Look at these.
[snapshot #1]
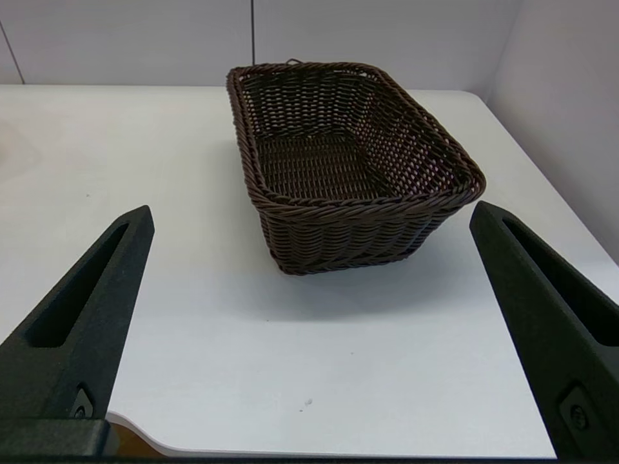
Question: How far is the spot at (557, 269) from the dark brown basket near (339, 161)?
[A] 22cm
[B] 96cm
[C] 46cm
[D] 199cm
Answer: C

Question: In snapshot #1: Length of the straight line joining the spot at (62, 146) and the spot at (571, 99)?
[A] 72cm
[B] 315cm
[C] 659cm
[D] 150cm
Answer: A

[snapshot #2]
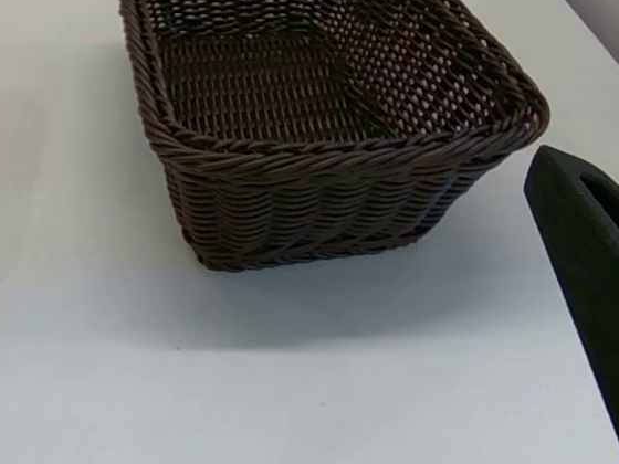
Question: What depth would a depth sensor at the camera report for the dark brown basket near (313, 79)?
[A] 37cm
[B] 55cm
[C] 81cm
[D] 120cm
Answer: B

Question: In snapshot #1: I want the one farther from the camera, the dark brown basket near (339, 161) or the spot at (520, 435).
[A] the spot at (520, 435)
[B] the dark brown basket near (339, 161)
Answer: B

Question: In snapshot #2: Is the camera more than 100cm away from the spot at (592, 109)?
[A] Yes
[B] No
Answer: B

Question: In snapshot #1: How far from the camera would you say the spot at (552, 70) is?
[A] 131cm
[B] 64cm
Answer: B

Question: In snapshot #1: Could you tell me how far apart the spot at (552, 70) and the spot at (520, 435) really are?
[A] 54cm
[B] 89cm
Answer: A

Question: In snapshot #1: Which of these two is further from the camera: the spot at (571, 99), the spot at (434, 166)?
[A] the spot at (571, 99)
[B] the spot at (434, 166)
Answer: A

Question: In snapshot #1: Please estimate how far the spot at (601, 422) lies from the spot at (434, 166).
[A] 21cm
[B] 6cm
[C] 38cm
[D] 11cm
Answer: C

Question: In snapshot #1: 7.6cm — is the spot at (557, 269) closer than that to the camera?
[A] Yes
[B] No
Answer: B

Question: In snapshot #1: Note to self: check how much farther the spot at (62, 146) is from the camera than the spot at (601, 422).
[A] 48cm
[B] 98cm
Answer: A

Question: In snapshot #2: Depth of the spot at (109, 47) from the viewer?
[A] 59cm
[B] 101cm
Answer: A

